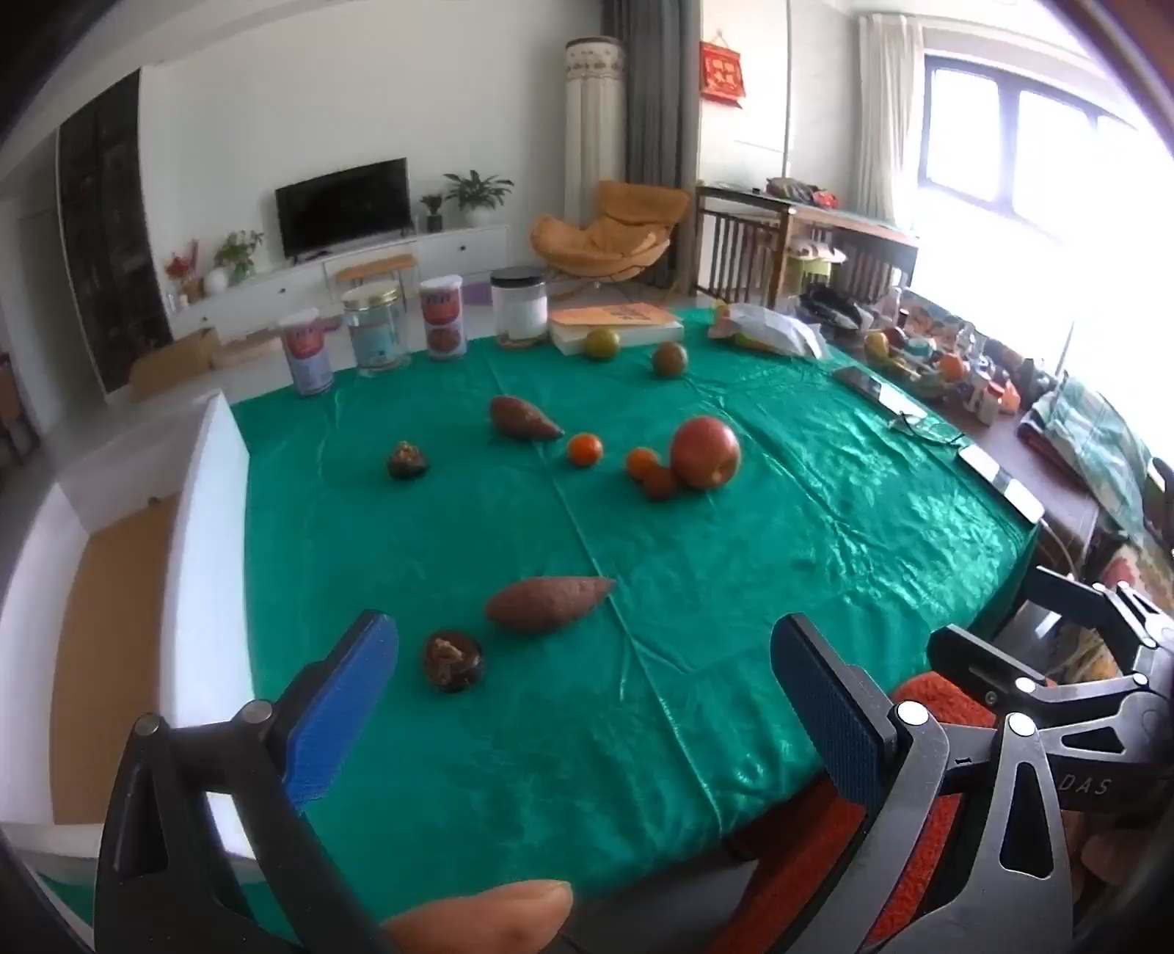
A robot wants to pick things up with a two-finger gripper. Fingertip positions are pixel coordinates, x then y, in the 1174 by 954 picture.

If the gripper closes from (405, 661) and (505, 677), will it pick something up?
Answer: Yes

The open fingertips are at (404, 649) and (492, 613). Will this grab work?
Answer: No

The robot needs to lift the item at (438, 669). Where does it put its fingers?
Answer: [[420, 637], [495, 690]]

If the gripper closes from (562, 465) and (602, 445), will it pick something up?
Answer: Yes

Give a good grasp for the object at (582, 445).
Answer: [[562, 453], [607, 460]]

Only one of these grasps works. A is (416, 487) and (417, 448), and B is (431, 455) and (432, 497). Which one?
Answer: A

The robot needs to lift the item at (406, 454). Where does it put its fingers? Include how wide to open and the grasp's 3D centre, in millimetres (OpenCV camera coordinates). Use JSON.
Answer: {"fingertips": [[370, 479], [447, 456]], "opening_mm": 82, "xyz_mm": [-172, -18, 430]}

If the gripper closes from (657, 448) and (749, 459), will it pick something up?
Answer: Yes

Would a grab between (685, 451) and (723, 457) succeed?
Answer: No

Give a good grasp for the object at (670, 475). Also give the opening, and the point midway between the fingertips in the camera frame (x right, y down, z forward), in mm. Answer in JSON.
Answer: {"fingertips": [[660, 451], [746, 460]], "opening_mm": 82, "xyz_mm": [112, -27, 402]}

